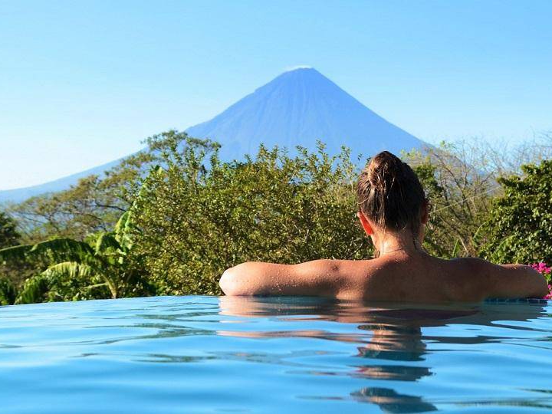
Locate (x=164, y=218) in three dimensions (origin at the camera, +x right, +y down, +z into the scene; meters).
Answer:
(-2.38, 0.25, 15.79)

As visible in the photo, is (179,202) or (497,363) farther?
(179,202)

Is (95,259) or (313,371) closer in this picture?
(313,371)

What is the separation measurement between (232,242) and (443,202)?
11.9m

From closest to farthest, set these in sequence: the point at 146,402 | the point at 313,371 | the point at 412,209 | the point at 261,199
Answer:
the point at 146,402 < the point at 313,371 < the point at 412,209 < the point at 261,199

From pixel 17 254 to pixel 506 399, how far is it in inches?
644

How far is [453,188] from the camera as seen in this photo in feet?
87.8

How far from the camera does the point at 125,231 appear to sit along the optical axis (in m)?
17.3

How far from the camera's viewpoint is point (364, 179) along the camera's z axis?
14.7 ft

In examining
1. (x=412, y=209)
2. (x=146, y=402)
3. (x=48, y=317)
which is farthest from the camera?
(x=48, y=317)

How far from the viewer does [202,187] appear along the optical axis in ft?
54.7

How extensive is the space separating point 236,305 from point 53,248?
1271 cm

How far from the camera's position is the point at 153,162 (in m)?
38.2

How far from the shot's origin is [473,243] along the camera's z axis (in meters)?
21.3

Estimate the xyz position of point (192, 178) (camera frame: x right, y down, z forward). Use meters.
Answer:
(-1.92, -0.66, 16.92)

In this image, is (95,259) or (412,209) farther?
(95,259)

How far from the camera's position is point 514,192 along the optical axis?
683 inches

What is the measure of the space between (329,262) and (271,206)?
10.4m

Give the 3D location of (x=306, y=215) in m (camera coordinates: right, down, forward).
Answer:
(0.61, 0.16, 14.94)

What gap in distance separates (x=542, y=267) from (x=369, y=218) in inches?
439

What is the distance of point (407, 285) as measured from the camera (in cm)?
466

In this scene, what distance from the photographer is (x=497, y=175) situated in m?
27.0

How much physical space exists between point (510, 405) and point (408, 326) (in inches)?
68.5
